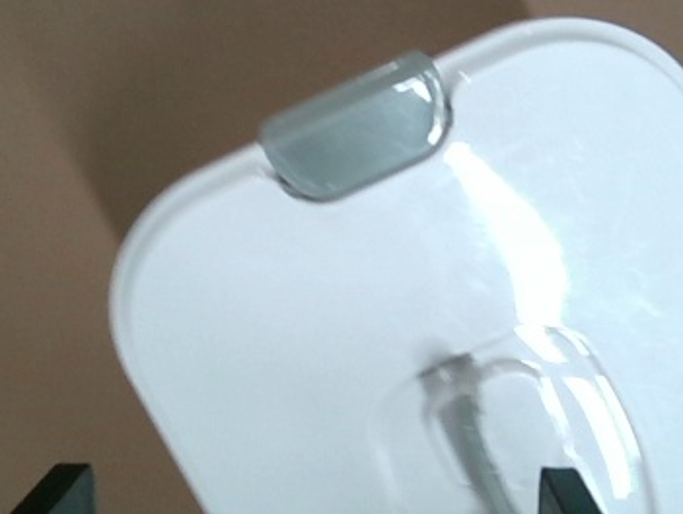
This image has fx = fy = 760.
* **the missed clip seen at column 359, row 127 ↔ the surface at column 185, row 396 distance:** 0.121 metres
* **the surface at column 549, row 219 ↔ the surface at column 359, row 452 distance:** 0.117 metres
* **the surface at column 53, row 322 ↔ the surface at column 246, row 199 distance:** 0.221 metres
